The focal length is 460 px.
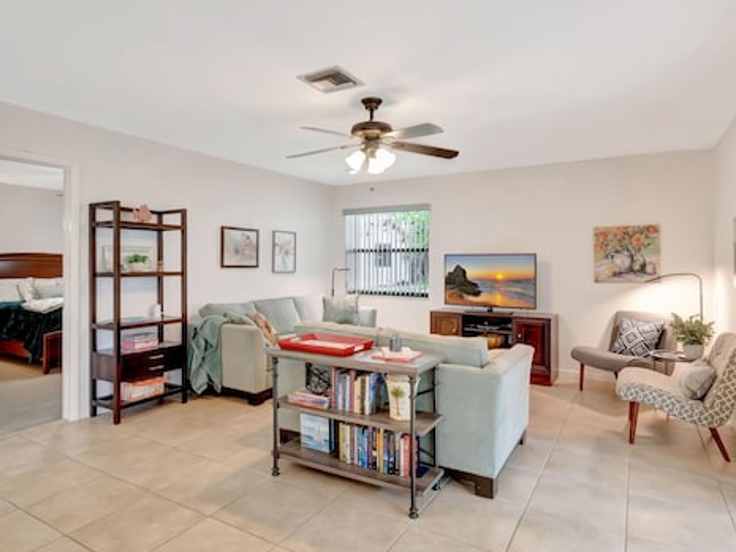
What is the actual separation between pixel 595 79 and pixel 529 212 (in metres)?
2.70

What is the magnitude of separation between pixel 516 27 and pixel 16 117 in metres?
3.64

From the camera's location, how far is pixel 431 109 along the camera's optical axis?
3552 millimetres

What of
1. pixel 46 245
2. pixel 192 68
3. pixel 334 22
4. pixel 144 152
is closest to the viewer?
pixel 334 22

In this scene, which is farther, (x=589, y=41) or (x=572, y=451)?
(x=572, y=451)

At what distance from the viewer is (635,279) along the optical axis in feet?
16.4

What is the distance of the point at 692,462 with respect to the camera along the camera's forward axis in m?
3.08

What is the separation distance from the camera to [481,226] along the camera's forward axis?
231 inches

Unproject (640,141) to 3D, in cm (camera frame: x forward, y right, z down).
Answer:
(446, 266, -132)

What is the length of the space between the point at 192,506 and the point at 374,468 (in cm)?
102

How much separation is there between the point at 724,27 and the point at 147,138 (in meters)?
4.44

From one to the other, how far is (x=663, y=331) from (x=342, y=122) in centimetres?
376

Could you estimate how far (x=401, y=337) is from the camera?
285 cm

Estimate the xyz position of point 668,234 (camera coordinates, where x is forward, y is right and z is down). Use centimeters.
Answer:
(484, 318, -44)

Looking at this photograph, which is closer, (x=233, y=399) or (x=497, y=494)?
(x=497, y=494)

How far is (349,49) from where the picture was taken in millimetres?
2574

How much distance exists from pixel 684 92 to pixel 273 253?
4.55 m

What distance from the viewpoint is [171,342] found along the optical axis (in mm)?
4563

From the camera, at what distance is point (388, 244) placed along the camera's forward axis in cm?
664

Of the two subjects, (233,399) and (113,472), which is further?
(233,399)

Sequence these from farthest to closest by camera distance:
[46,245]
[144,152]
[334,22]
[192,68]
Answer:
[46,245]
[144,152]
[192,68]
[334,22]

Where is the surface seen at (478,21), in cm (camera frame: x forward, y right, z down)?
(227, 55, -127)

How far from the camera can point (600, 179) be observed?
5.16 metres
